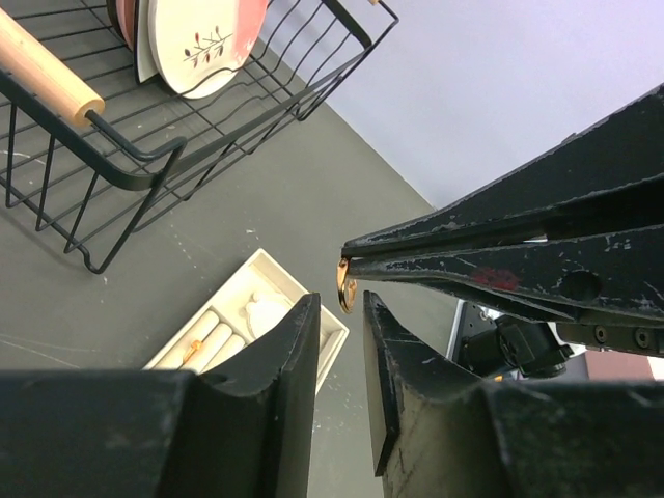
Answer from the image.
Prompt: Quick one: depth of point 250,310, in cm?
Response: About 39.8 centimetres from the camera.

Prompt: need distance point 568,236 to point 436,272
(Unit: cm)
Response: The distance is about 3.7 centimetres.

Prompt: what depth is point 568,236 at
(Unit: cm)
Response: Looks like 10.6 centimetres.

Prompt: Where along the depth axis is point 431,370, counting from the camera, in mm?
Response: 78 millimetres or so.

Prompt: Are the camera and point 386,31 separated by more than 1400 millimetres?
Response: No.

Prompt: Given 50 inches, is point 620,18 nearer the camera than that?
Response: Yes.

